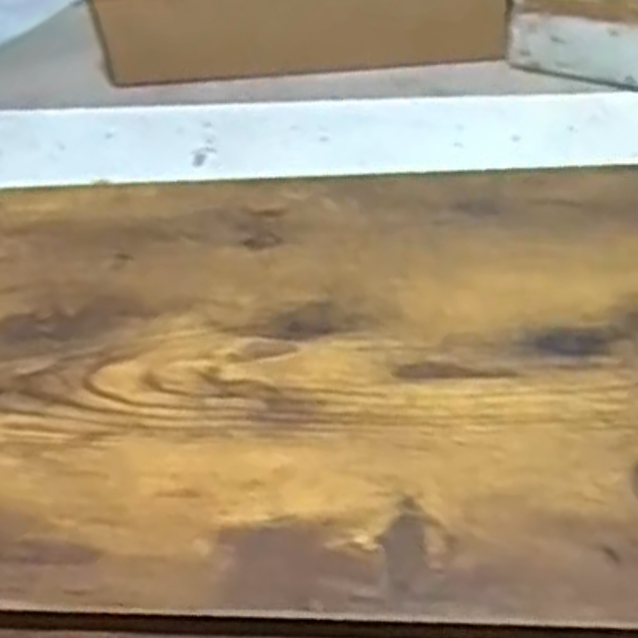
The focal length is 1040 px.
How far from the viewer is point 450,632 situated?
339 millimetres

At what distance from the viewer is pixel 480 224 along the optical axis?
0.50 m

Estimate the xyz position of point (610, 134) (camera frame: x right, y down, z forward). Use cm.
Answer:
(22.4, -14.2, 78.2)

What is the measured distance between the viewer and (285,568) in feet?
1.18

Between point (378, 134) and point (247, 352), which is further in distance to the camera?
point (378, 134)

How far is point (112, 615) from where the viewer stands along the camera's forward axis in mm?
361

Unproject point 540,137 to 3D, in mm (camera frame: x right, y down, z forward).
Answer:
(170, -139, 784)

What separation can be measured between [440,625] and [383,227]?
0.22m

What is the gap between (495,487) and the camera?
1.226 ft

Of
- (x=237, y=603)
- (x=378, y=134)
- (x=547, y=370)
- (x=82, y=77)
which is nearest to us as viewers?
(x=237, y=603)

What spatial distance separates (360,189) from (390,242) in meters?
0.06

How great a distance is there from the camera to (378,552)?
36.1 cm

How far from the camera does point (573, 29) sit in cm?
80.7

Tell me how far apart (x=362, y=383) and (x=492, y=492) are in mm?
78

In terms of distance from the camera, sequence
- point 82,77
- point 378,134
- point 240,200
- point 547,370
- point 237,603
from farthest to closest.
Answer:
1. point 82,77
2. point 378,134
3. point 240,200
4. point 547,370
5. point 237,603

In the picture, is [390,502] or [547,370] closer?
[390,502]

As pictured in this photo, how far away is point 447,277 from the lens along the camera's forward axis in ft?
1.54

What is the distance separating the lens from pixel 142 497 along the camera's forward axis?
39.6cm

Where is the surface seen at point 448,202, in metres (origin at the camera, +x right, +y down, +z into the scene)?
(0.066, -0.059, 0.521)

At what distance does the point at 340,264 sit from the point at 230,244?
0.06m

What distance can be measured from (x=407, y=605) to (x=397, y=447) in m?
0.07

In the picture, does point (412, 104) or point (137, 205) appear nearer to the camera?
point (137, 205)

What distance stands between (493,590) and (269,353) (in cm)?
15.3
